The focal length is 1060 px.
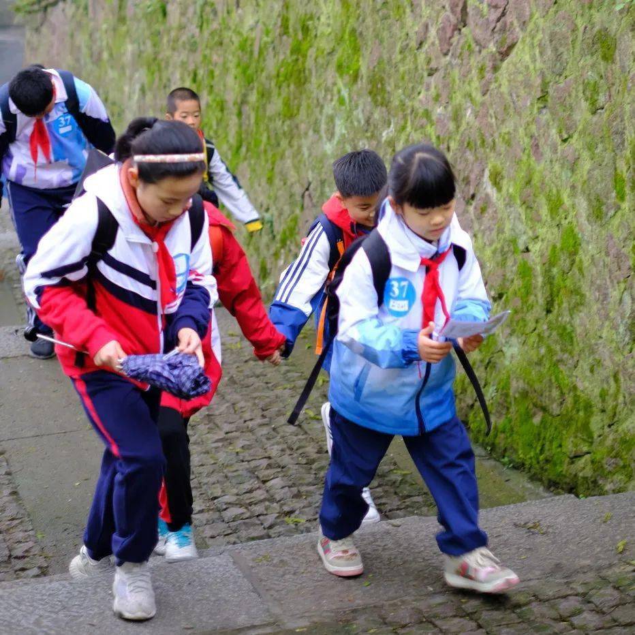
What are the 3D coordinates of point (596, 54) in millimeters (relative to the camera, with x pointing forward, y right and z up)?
(4434, 1164, 1096)

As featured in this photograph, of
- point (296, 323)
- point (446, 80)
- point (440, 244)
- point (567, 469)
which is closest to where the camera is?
point (440, 244)

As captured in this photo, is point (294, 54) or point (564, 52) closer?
point (564, 52)

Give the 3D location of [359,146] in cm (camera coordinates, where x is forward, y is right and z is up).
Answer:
(675, 27, 108)

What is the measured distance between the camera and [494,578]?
3271 millimetres

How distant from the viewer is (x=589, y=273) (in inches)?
180

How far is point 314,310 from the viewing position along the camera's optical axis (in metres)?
4.14

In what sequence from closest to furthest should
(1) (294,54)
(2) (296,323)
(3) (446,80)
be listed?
(2) (296,323) < (3) (446,80) < (1) (294,54)

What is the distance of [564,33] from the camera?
183 inches

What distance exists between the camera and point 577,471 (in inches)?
183

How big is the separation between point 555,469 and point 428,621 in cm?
175

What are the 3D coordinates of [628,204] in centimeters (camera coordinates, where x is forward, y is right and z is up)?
(428, 125, 45)

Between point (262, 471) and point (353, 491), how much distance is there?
67.5 inches

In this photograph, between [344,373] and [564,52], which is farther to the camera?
[564,52]

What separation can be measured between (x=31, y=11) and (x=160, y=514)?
14.5 meters

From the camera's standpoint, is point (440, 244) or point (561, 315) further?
point (561, 315)

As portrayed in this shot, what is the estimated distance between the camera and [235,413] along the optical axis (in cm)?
597

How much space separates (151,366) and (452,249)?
102 centimetres

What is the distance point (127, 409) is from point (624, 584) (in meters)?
1.67

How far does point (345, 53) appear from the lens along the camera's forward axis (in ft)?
22.7

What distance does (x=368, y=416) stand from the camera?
3391 mm

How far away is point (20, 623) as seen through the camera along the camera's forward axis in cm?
310

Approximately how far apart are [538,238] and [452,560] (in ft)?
6.66
